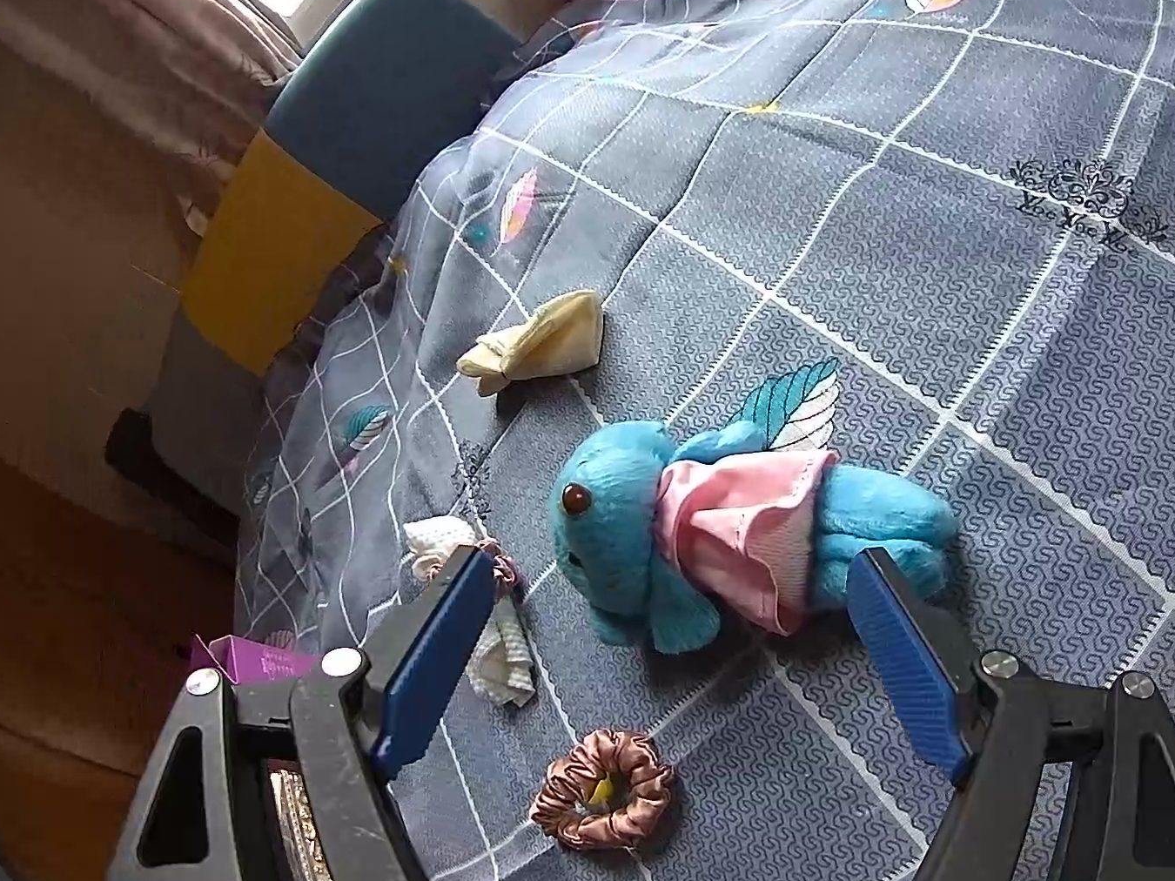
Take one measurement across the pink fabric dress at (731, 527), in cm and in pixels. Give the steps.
Real size ≈ 5.3 cm
Edge pixels: (655, 512), (810, 543)
Size in pixels = √((810 - 655)² + (543 - 512)²) = 158 px
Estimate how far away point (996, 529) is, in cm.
14.6
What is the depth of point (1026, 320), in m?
0.162
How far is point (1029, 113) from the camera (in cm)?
18.3
